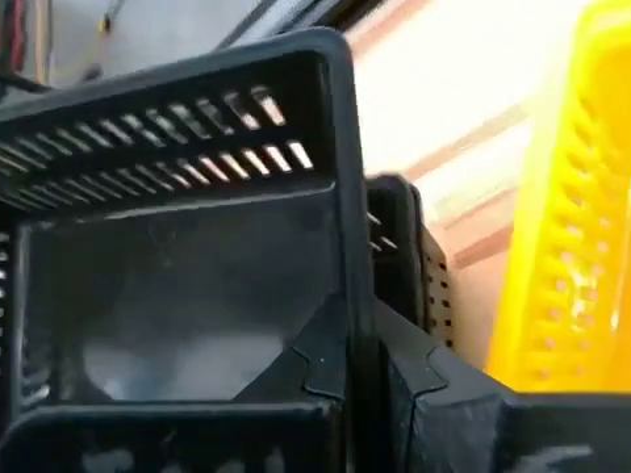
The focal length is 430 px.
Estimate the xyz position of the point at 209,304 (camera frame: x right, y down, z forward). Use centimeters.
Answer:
(-4.2, 2.7, 16.9)

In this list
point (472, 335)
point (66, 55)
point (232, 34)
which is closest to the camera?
point (472, 335)

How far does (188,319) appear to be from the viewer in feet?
0.562

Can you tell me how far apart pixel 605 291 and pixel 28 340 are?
0.773ft

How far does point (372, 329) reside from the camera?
81 millimetres

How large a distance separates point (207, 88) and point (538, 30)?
134 millimetres

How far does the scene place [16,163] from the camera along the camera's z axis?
15.3cm

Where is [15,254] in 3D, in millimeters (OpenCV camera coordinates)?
(-144, 9, 201)

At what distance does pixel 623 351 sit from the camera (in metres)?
0.132

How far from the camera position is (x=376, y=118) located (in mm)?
207

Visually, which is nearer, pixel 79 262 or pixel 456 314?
pixel 456 314

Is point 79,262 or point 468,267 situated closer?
point 468,267

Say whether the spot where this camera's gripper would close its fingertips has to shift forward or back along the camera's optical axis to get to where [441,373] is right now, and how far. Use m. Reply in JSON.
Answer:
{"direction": "back", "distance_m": 0.045}

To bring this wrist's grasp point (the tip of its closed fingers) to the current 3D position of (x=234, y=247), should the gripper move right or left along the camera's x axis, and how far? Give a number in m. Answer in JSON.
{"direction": "left", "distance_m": 0.042}

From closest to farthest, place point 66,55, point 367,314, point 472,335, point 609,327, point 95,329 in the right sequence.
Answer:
point 367,314
point 609,327
point 472,335
point 95,329
point 66,55

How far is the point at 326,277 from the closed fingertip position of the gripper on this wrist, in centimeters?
4.5

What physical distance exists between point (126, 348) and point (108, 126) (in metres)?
0.097

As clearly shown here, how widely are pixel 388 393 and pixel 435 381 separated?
0.012 meters

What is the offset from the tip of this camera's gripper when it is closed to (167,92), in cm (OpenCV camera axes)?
(-4.9, -5.7, 0.3)

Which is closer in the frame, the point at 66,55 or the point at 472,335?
the point at 472,335

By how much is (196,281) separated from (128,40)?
299.7cm

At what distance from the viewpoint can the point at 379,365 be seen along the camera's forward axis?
77 mm

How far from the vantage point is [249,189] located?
0.544 ft

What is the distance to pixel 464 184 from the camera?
17.4 cm

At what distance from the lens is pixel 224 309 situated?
0.547 ft

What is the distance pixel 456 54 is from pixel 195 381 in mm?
176

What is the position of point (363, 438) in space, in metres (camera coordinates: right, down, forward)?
(0.009, 0.037, 0.078)
